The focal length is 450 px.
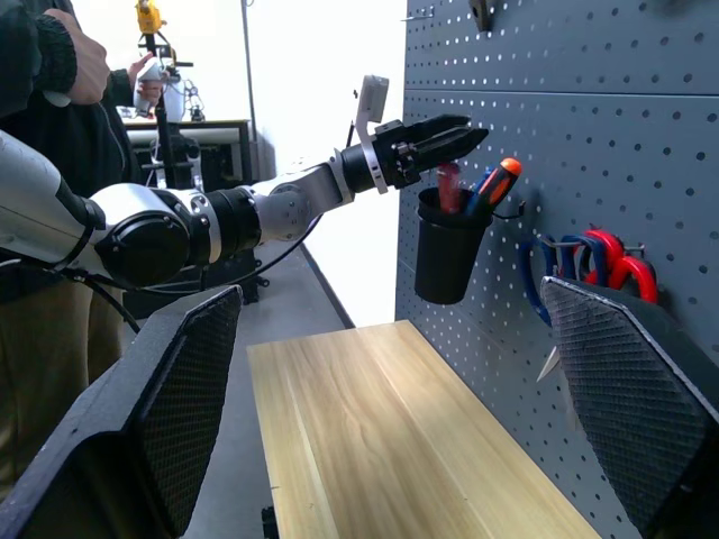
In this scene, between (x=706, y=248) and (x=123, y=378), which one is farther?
(x=706, y=248)

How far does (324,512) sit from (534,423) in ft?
0.85

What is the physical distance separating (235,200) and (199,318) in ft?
1.11

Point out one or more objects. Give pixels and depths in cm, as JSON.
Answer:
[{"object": "red handle", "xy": [449, 185], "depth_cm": 43.8}]

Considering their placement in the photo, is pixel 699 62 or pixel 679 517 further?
pixel 699 62

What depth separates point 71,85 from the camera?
0.65 meters

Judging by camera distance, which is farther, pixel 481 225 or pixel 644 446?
pixel 481 225

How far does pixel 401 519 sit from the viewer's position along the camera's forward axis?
17.04 inches

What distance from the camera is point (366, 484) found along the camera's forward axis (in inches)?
18.58

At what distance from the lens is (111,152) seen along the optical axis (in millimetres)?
836

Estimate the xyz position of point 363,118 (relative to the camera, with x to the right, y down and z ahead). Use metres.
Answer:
(0.010, -0.143, 0.426)

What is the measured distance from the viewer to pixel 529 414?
51.8 cm

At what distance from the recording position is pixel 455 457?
0.51m

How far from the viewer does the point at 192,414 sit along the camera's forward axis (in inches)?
2.87

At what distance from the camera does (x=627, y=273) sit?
0.32 meters

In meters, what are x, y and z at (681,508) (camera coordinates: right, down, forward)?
(0.049, 0.036, 0.065)

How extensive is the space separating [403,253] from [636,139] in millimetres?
519

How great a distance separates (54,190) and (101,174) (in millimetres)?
593
